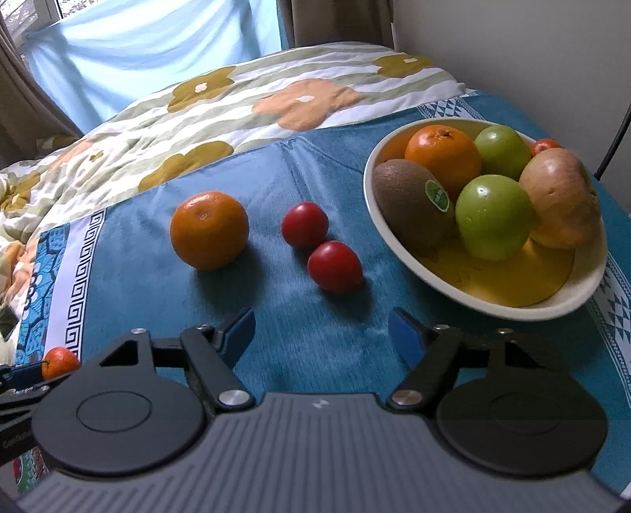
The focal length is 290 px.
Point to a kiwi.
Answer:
[412,207]

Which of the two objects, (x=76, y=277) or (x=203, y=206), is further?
(x=76, y=277)

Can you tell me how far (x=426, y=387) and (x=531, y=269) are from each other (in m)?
0.164

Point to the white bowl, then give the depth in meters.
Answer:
(511, 312), 0.126 meters

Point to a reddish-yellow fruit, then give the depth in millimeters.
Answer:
[560,197], 134 millimeters

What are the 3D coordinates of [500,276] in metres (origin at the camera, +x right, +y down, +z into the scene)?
(0.122, 0.023, 0.170)

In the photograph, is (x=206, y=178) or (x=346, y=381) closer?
(x=346, y=381)

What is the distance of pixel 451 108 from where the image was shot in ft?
1.007

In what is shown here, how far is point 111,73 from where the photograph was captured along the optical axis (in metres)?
0.999

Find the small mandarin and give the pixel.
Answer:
(59, 361)

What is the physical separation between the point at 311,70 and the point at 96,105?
1157mm

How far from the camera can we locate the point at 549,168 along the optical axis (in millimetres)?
143

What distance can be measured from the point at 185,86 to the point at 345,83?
24.63 inches

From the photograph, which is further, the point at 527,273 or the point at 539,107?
the point at 539,107

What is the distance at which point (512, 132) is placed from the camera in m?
0.189

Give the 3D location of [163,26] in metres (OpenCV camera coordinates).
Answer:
(-0.732, -1.016, 0.954)

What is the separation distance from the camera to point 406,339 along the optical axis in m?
0.111

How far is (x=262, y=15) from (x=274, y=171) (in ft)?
4.469

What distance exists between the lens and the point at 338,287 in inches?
6.83

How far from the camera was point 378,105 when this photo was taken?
0.686m

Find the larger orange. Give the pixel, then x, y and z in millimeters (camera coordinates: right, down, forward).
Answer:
[209, 229], at (-71, -8, 182)

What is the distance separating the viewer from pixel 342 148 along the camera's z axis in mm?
279
